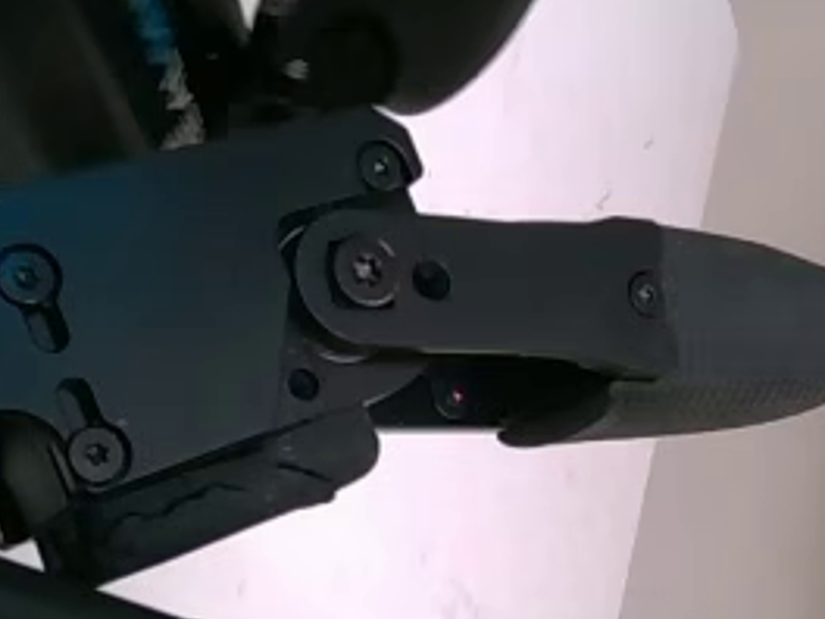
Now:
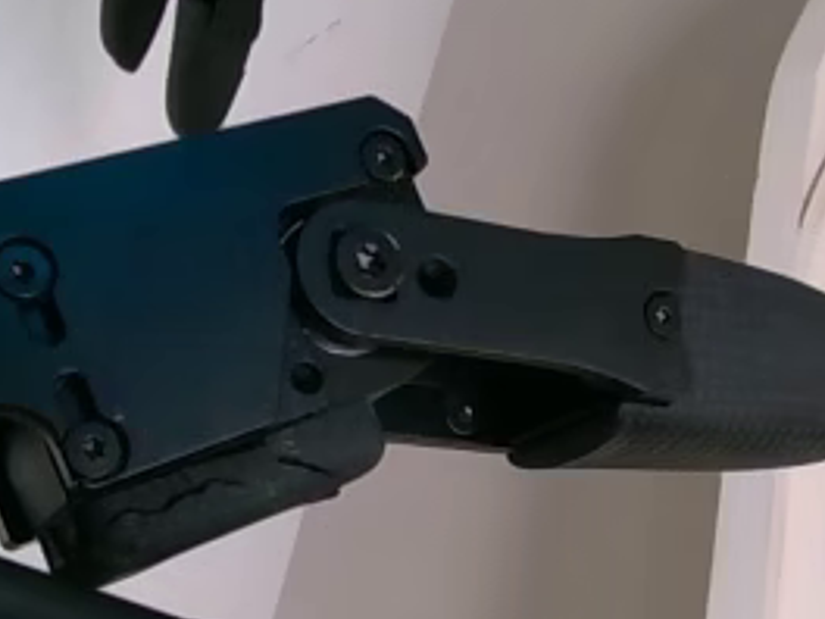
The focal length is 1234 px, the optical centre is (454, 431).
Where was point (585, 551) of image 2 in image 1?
out of view
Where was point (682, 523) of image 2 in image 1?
out of view
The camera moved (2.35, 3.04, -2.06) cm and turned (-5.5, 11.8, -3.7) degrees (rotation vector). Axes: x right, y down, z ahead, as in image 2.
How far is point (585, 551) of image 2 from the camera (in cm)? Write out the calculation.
Match in image 1: out of view, so can't triangulate
Depth ≈ 85.1 cm
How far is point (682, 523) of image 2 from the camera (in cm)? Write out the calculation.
Match in image 1: out of view, so can't triangulate
Depth ≈ 84.8 cm
